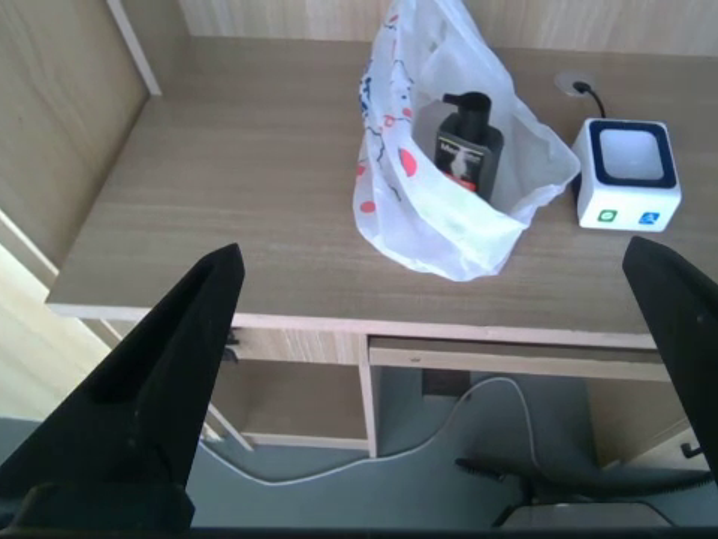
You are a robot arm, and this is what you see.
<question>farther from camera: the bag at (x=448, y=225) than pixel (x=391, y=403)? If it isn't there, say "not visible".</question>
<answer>Nope</answer>
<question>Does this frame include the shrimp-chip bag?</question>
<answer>Nope</answer>
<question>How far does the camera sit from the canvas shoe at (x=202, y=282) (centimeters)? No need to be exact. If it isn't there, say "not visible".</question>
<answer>not visible</answer>
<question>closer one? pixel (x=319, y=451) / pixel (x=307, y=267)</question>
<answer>Pixel (x=307, y=267)</answer>
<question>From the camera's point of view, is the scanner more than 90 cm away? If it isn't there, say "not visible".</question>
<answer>Nope</answer>
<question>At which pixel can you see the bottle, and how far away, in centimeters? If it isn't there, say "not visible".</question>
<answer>(x=465, y=142), 46 cm</answer>
